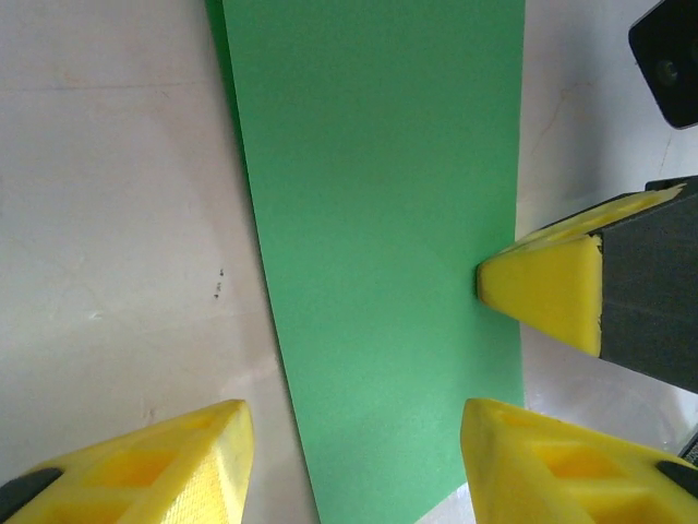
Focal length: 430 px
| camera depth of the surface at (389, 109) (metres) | 0.117 |
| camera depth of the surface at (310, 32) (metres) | 0.100 |
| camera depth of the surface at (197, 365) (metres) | 0.098 |
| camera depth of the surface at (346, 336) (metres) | 0.121 |
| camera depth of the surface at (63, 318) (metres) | 0.081 |
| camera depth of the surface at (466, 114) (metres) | 0.134 |
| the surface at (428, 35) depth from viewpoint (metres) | 0.120 |
